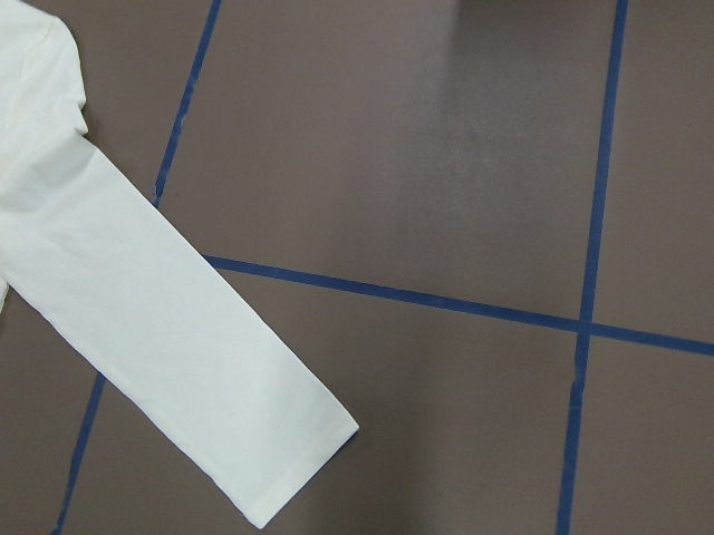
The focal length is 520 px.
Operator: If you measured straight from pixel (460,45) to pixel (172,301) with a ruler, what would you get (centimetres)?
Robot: ~35.9 cm
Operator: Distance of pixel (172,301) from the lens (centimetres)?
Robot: ~46.5 cm
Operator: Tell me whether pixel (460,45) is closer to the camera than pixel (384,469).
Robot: No
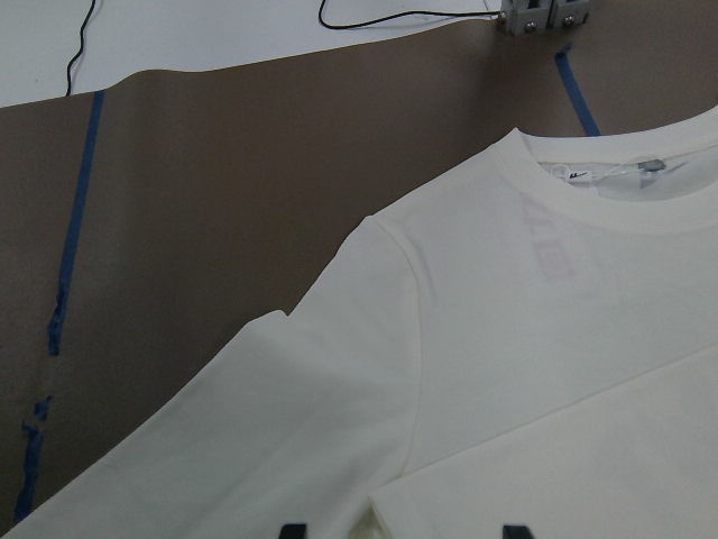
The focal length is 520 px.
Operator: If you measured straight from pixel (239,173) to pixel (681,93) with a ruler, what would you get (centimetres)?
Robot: ~34.5 cm
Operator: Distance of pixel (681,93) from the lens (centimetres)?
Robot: ~39.5 cm
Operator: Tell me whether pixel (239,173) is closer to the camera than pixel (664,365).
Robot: No
